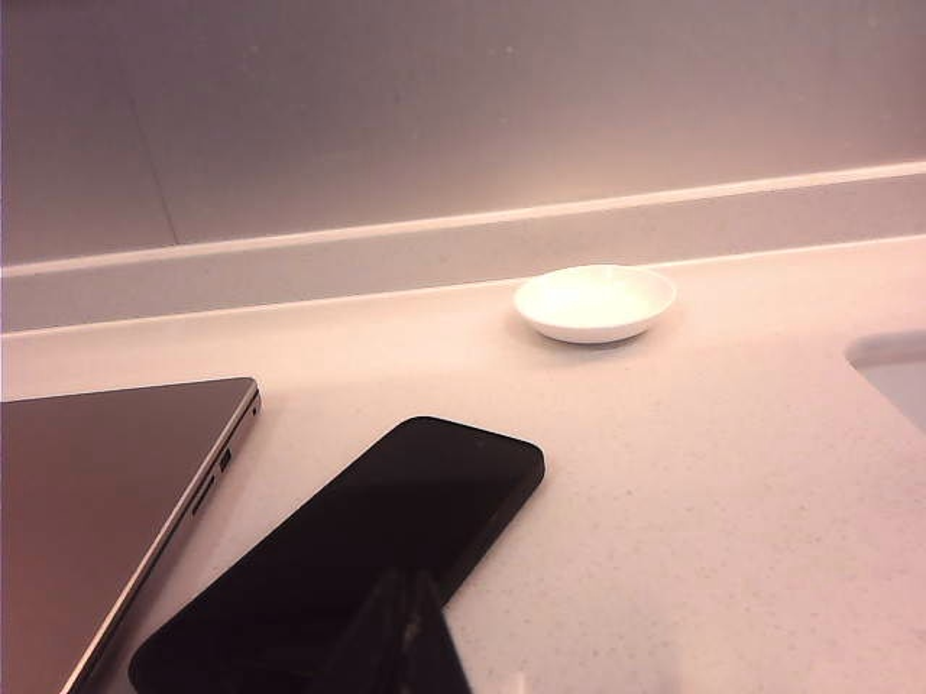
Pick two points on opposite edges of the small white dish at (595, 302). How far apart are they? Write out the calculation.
Actual size: about 9.9 cm
Edges: (512, 305), (673, 305)
Size in the image = 673 - 512 = 161 px
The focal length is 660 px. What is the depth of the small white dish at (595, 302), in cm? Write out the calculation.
Distance from the camera = focal length * actual size / size in the image = 660 * 9.9 / 161 = 40.6 cm
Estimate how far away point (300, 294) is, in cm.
52.6
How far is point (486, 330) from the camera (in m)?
0.442
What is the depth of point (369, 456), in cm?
30.7
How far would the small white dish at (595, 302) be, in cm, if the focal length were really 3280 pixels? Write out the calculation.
Distance from the camera = focal length * actual size / size in the image = 3280 * 9.9 / 161 = 201.7 cm
